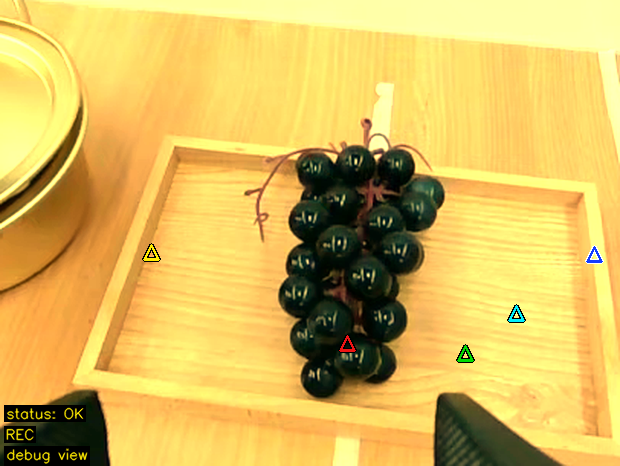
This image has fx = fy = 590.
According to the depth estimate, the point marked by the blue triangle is 12.3 inches from the camera.
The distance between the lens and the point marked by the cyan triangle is 12.2 inches.
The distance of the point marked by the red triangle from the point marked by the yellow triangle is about 5.3 inches.
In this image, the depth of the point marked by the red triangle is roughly 10.3 inches.
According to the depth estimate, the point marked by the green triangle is 11.8 inches from the camera.
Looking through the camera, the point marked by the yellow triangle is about 13.3 inches away.
